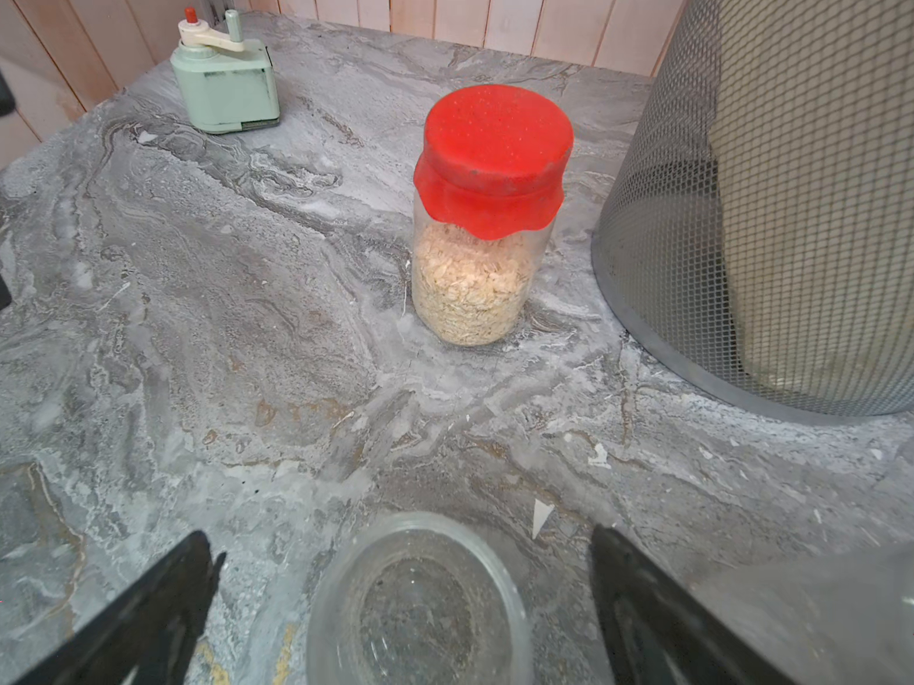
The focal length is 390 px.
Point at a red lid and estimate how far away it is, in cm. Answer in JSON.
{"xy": [488, 174], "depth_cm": 15.8}
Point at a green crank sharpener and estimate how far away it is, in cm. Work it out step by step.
Location: (220, 65)
Opposite edges: (175, 75), (271, 60)
Size in pixels = √((271 - 175)² + (75 - 60)²) = 97 px
True size ≈ 8.6 cm
Depth = focal length · true size / size in pixels = 390 · 8.6 / 97 = 34.6 cm
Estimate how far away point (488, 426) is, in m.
0.236
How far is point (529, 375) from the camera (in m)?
0.254
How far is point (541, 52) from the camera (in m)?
0.513
